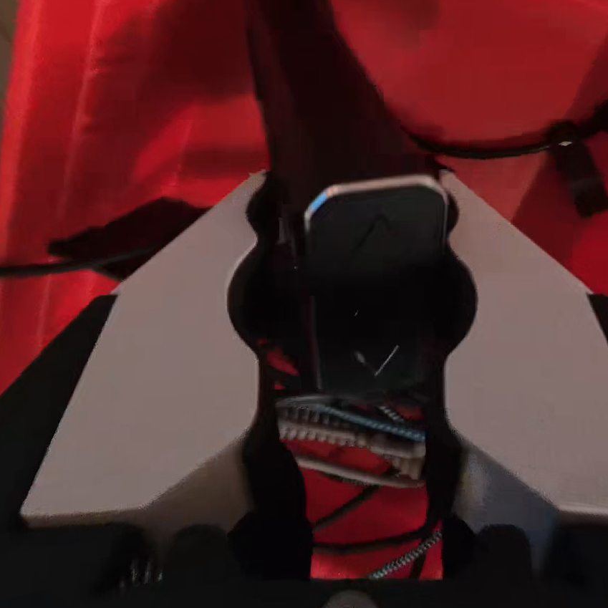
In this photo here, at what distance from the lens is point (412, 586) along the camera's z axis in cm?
5.6

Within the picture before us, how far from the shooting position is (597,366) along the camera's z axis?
0.079m

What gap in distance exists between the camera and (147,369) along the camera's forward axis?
0.279ft

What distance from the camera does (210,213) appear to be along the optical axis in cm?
11.6

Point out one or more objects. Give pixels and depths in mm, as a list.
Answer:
- red bin [598, 61]: 207 mm
- black USB hub [374, 254]: 97 mm

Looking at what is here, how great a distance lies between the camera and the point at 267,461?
0.270 feet

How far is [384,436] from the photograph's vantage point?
0.845 ft

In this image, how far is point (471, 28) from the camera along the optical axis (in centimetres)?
21.4

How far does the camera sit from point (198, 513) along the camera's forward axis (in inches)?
2.85

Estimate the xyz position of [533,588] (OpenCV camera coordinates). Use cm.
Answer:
(2.2, 2.5, 5.5)
